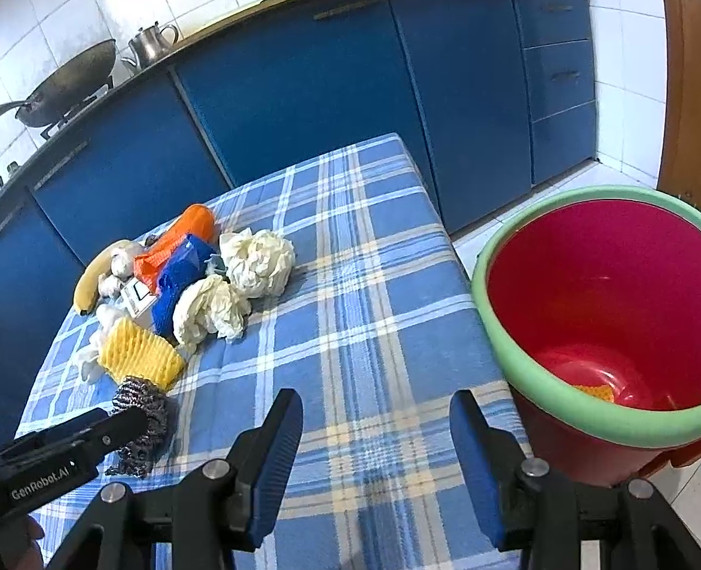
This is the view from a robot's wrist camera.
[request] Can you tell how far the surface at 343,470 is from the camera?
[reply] 173 mm
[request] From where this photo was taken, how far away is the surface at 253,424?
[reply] 212 mm
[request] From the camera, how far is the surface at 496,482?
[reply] 69 mm
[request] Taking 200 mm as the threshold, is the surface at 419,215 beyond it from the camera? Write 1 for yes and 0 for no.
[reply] 1
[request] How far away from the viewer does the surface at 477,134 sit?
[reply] 901 mm
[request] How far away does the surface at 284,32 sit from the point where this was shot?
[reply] 591 mm
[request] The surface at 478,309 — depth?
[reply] 230 mm
